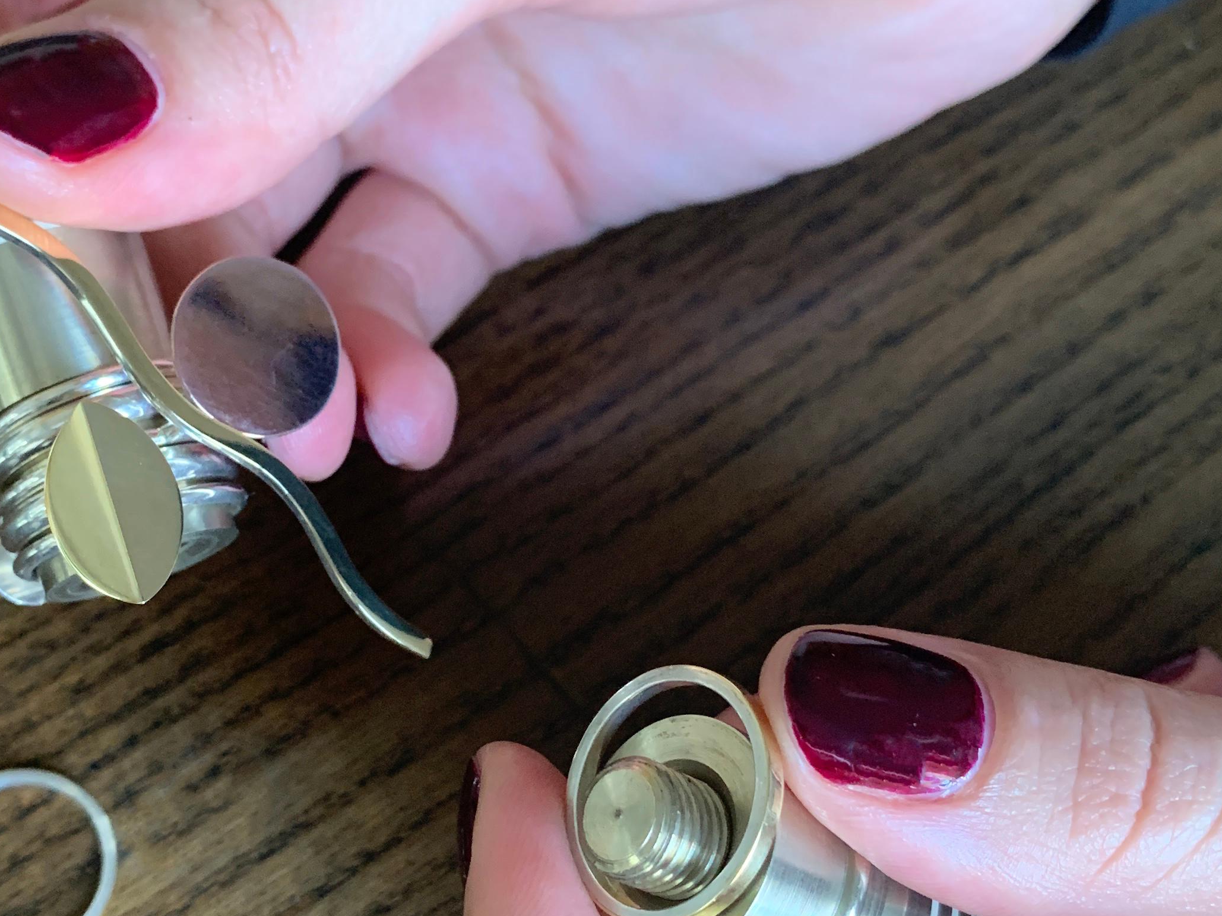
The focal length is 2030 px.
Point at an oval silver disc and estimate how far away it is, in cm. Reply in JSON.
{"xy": [256, 345], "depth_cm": 18.5}
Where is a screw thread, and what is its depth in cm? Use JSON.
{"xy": [655, 828], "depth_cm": 16.1}
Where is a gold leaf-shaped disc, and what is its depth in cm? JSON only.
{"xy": [114, 504], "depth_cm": 17.0}
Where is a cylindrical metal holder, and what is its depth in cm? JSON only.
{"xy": [823, 907], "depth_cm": 17.0}
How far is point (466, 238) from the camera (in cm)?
24.1
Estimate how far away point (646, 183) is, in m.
0.241
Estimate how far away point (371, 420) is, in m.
0.211
